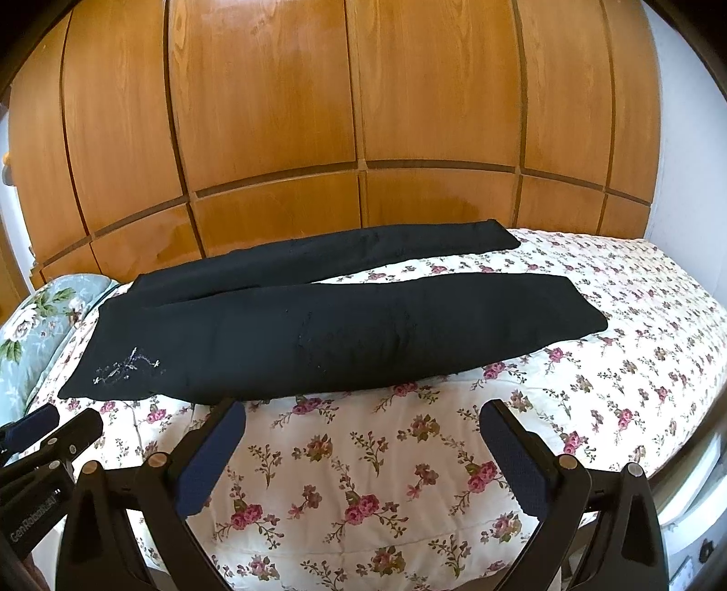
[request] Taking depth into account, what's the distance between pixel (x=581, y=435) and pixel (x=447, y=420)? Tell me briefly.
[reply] Roughly 140 mm in a straight line.
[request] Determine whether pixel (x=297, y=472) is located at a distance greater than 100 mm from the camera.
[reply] Yes
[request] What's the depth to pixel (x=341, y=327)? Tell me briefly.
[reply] Roughly 332 mm from the viewpoint.
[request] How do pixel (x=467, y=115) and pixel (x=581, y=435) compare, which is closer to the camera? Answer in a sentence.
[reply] It's pixel (x=581, y=435).
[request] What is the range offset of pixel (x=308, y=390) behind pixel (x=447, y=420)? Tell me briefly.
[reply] Estimated 40 mm.
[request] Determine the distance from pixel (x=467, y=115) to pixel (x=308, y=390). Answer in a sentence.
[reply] That's roughly 596 mm.
